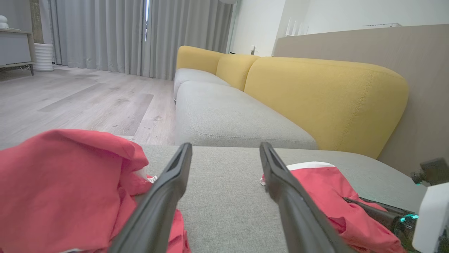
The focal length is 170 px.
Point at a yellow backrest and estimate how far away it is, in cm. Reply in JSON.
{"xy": [340, 97], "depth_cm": 69.6}
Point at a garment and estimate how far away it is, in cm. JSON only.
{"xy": [362, 232], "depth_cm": 18.3}
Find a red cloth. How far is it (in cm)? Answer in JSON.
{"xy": [71, 183], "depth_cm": 12.5}
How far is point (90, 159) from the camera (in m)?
0.138
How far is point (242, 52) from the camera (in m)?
2.527
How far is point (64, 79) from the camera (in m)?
2.005
